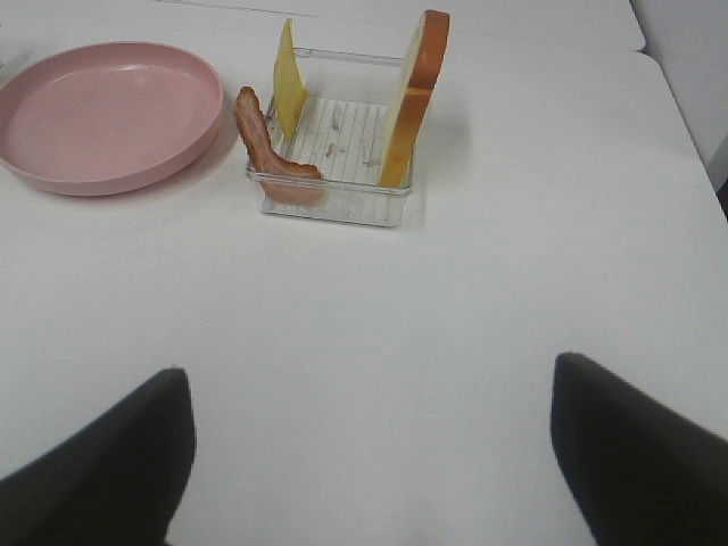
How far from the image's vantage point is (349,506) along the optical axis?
33.2 cm

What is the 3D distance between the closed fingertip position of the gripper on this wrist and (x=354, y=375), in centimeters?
27.1

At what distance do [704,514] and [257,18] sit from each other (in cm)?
70.4

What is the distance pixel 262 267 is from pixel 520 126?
302mm

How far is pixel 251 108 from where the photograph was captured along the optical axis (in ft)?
1.442

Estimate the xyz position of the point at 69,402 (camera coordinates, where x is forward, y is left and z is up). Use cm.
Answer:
(36.5, 18.7, -9.5)

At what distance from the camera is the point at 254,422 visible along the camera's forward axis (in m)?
0.362

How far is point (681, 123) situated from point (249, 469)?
53.1 centimetres

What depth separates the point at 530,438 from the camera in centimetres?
36.4

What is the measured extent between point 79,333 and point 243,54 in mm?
367

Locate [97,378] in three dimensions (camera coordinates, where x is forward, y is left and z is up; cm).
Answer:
(37.7, 17.5, -8.3)

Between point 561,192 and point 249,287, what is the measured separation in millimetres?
288

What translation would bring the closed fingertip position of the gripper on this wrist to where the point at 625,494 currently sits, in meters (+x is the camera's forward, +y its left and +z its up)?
(-0.028, -0.042, -0.008)

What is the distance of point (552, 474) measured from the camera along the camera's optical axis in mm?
349

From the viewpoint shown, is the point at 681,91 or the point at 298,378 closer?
the point at 298,378

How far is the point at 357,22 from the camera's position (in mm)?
687

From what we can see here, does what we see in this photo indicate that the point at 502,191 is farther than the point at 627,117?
No

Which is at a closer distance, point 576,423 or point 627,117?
point 576,423

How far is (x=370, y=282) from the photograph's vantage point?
1.438 feet

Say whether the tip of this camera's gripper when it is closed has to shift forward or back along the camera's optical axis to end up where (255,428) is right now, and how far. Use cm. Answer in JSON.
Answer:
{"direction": "forward", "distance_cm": 23.9}

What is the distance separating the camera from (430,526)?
327 millimetres

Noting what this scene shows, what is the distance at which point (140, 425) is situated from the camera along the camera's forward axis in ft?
0.309

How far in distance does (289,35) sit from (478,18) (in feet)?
0.951

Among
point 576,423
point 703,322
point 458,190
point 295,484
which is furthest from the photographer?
point 458,190

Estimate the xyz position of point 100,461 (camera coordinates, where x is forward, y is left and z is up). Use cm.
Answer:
(8.2, 3.8, -3.0)

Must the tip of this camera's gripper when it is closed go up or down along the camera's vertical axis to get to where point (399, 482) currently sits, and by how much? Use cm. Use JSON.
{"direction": "down", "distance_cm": 10.6}

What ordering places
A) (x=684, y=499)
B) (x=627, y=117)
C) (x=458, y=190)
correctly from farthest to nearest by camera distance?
1. (x=627, y=117)
2. (x=458, y=190)
3. (x=684, y=499)
